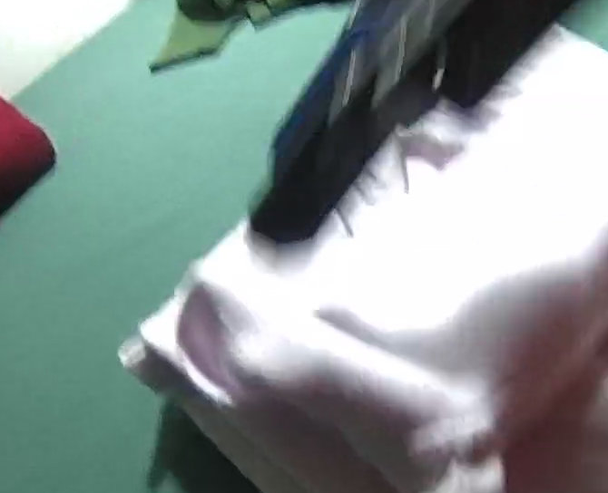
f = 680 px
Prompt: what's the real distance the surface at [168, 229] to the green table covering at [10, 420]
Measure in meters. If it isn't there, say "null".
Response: 0.135 meters

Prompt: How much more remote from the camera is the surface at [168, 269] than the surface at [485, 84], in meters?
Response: 0.250 meters

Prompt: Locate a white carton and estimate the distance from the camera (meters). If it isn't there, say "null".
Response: null

